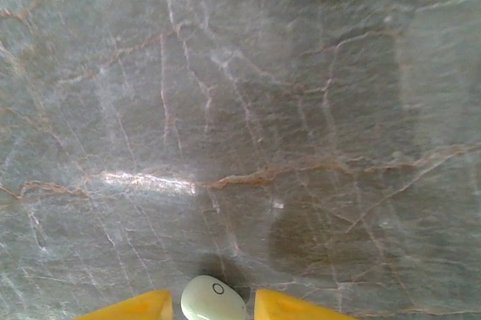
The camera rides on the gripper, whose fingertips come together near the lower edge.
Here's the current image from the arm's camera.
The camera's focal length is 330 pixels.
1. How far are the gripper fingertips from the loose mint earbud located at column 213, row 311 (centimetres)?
1
